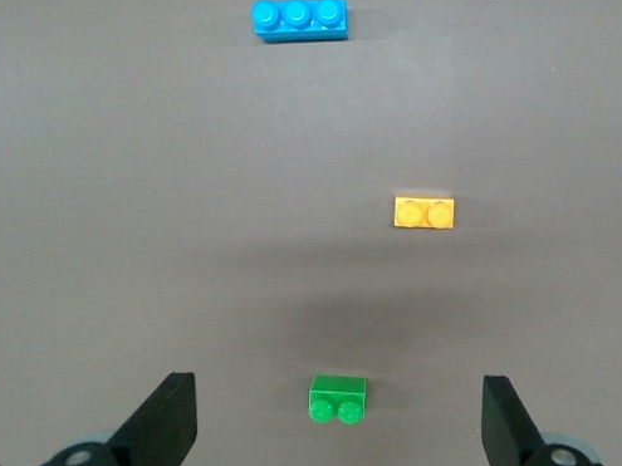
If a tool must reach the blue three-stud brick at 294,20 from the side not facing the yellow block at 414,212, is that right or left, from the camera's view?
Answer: left
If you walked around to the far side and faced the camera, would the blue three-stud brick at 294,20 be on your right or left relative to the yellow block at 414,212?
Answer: right
